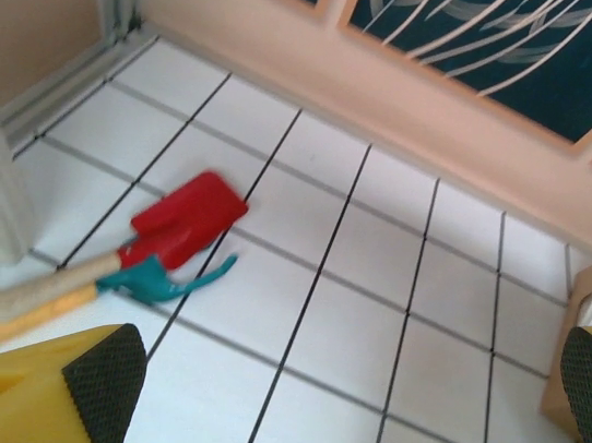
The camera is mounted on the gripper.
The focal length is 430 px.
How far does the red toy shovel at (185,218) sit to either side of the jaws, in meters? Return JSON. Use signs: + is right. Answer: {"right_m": -0.149}
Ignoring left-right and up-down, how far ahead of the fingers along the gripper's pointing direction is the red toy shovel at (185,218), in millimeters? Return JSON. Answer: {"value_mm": 265}
